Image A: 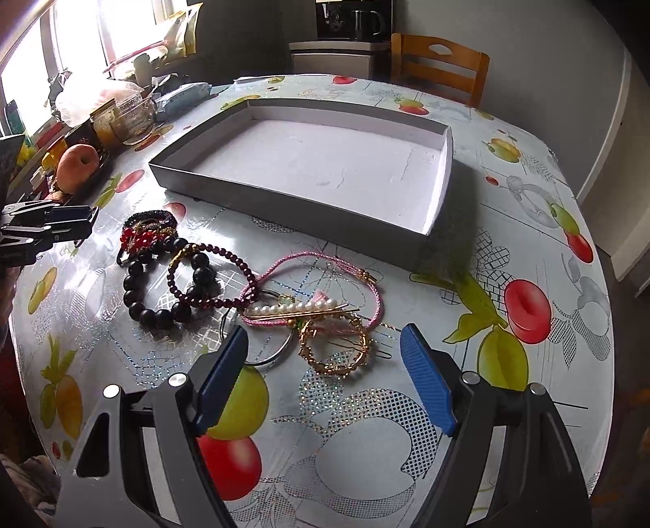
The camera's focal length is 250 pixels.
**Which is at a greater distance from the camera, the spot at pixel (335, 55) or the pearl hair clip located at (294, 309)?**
The spot at pixel (335, 55)

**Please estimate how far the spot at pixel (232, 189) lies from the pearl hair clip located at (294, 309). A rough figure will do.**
4 inches

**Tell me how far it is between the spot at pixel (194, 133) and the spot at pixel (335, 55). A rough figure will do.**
36 inches

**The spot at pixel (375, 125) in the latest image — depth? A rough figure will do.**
11 inches

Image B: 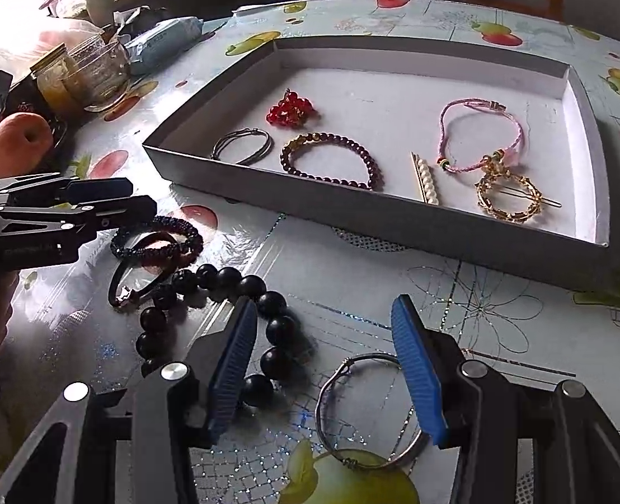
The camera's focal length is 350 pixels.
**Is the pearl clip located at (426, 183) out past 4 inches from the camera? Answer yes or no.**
Yes

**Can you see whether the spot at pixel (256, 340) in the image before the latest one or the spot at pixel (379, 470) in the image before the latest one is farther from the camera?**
The spot at pixel (256, 340) in the image before the latest one

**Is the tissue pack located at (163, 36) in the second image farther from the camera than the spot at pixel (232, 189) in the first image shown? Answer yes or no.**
Yes

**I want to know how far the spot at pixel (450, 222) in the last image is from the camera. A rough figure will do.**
6 inches

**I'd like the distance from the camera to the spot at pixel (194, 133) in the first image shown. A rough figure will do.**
10 inches

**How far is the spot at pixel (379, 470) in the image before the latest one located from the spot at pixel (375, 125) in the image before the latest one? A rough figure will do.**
13 inches

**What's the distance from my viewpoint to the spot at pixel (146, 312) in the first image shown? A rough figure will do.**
6 inches

